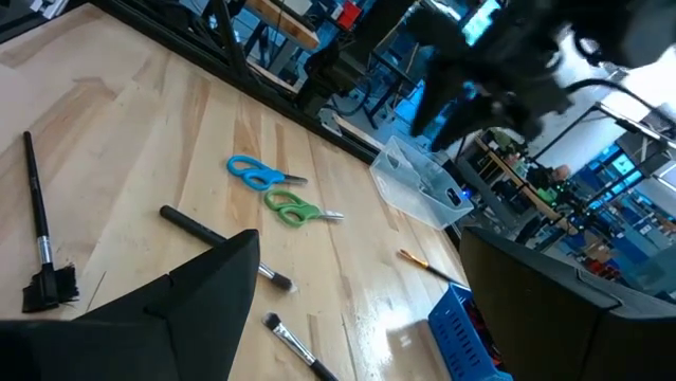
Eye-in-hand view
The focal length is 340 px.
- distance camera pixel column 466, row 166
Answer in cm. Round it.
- ~371 centimeters.
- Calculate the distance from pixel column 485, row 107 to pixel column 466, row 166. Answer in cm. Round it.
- ~358 centimeters.
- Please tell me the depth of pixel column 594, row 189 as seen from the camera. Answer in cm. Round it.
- ~349 centimeters.
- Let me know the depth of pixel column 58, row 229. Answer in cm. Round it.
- ~23 centimeters.
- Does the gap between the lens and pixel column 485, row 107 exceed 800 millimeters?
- No.
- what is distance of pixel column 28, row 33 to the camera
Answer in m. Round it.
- ~0.35 meters.
